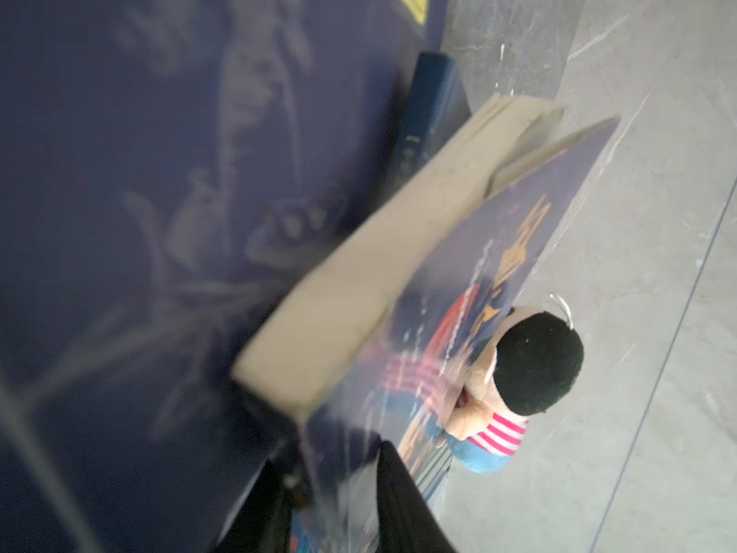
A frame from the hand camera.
Q1. Which is nearer to us in this shot, the surface at x=510, y=118 or the surface at x=424, y=112? Answer in JSON.
A1. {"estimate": "surface at x=424, y=112"}

Q2. Guess how far the surface at x=548, y=203 is from the lens. Answer in inches. Answer in JSON.
A2. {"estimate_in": 4.5}

Q3. What's the depth of the surface at x=529, y=245 in this frame in inches? Answer in JSON.
A3. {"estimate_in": 5.2}

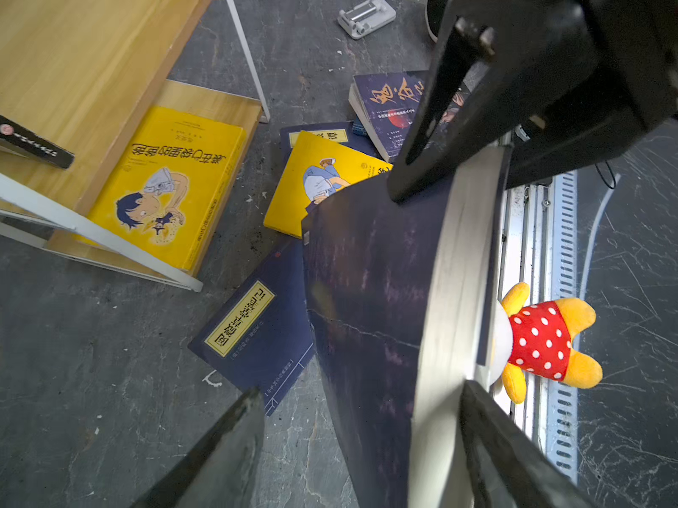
Q4. Which is nearer to us in this shot, the surface at x=654, y=280 or the surface at x=453, y=193? Answer in JSON.
A4. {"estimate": "surface at x=453, y=193"}

Q5. Guess how far the surface at x=625, y=492 is from the lens. Answer in inches. Answer in JSON.
A5. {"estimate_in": 13.0}

Q6. What's the depth of the surface at x=462, y=459 in this frame in inches? Answer in JSON.
A6. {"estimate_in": 3.4}

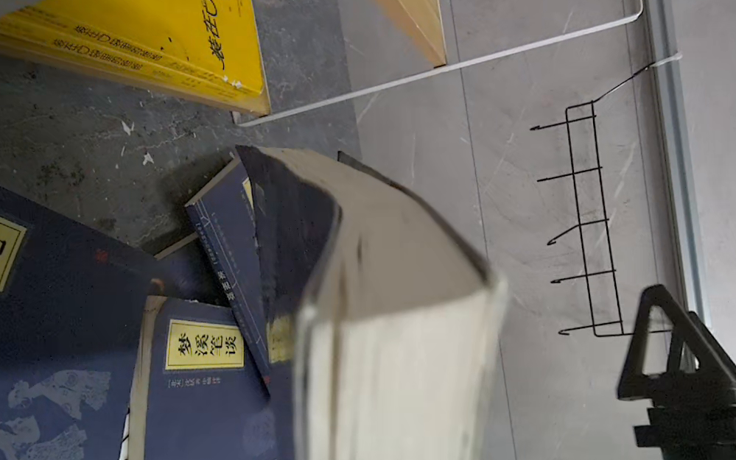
Q7. Which is nearer to us in this shot, the surface at x=8, y=94 or the surface at x=188, y=26? Answer in JSON.
A7. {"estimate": "surface at x=8, y=94"}

Q8. Guess how far the surface at x=514, y=160 is from the lens. Answer in inches. Answer in JSON.
A8. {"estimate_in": 32.6}

Q9. What's the depth of the surface at x=513, y=409 in this frame in inches? Answer in JSON.
A9. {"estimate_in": 33.0}

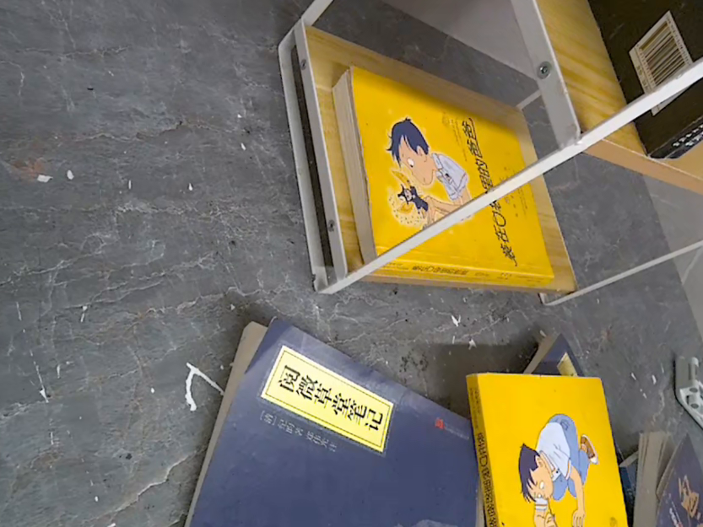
Q10. Which is nearer to us in this shot, the surface at x=327, y=171 or the surface at x=5, y=394? Answer in JSON.
A10. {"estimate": "surface at x=5, y=394"}

Q11. Guess how far the surface at x=536, y=235 is from the lens. Answer in inches. Answer in JSON.
A11. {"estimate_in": 20.2}

Q12. What's the depth of the surface at x=490, y=24 in this frame in inches? Answer in JSON.
A12. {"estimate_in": 26.9}

